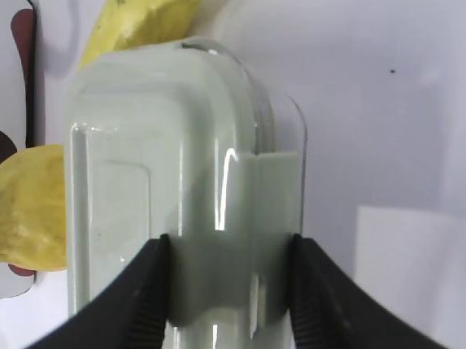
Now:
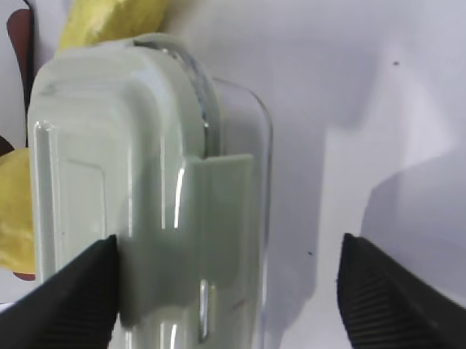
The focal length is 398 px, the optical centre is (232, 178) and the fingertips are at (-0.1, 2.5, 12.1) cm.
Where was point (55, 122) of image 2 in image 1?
[95, 124]
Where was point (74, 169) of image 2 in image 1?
[114, 169]
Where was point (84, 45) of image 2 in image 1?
[115, 49]
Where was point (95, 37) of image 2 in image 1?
[124, 43]
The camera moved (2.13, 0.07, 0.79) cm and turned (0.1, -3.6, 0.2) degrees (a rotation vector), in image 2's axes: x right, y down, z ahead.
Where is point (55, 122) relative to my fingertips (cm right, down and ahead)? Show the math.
Same point in image 1: (95, 124)
Lens distortion: small
Corrected for the turn = (95, 124) rotated by (-0.1, 3.6, -0.2) degrees = (122, 126)
Shift in x = 122 - 55 = 67 px
Pixels from centre = 122 - 232 = -110 px
Depth = (focal length * move right - pixels from centre * move ahead) / shift = (398 * 2.13 - (-110) * 0.79) / 67 = (847.74 - (-86.9)) / 67 = 934.64 / 67 = 13.9 cm
Right of the camera = (x - centre x) * depth / focal length = (55 - 232) * 13.9 / 398 = -6.2 cm
Down from the camera = (y - centre y) * depth / focal length = (122 - 178) * 13.9 / 398 = -2.0 cm
From the fingertips = (right, down, depth) - fingertips = (-6.2, -2.0, 13.9) - (-0.1, 2.5, 12.1) = (-6.1, -4.5, 1.8) cm
If I closed now, would that point be between the fingertips? no
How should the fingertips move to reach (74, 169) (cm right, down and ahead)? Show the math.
Same point in image 1: (114, 169)
Lens distortion: small
Corrected for the turn = (114, 169) rotated by (-0.1, 3.6, -0.2) degrees = (141, 170)
Shift in x = 141 - 74 = 67 px
Pixels from centre = 141 - 232 = -91 px
Depth = (focal length * move right - pixels from centre * move ahead) / shift = (398 * 2.13 - (-91) * 0.79) / 67 = (847.74 - (-71.89)) / 67 = 919.63 / 67 = 13.7 cm
Right of the camera = (x - centre x) * depth / focal length = (74 - 232) * 13.7 / 398 = -5.4 cm
Down from the camera = (y - centre y) * depth / focal length = (169 - 178) * 13.7 / 398 = -0.3 cm
From the fingertips = (right, down, depth) - fingertips = (-5.4, -0.3, 13.7) - (-0.1, 2.5, 12.1) = (-5.3, -2.8, 1.6) cm
If I closed now, would that point be between the fingertips? no
